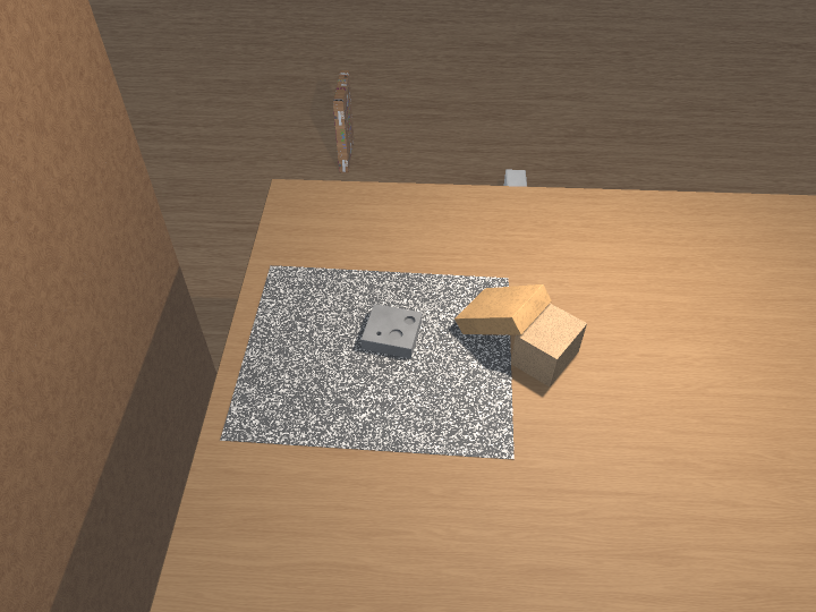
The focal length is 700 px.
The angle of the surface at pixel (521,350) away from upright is 0 deg.
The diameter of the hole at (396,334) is 0.021 metres.
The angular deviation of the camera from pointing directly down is 42 deg.
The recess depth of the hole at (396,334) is 0.005 metres.
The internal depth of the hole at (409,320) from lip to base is 0.006 metres.
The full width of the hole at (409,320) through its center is 0.018 metres.
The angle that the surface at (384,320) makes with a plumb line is 90 deg.
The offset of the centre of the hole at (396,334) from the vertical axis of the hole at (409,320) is 0.035 metres.
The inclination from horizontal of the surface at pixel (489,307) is 37 deg.
